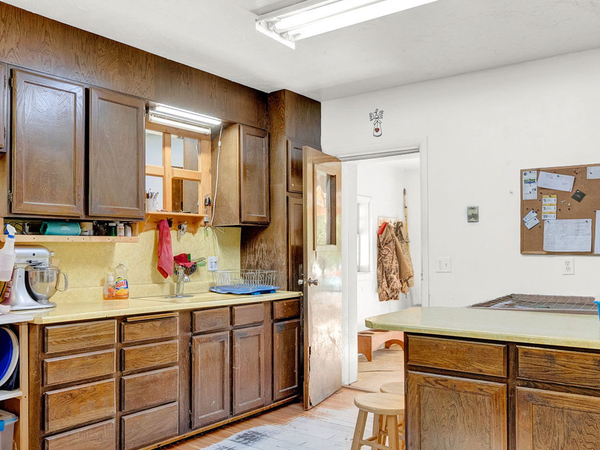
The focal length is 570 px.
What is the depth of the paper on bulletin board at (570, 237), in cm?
384.4
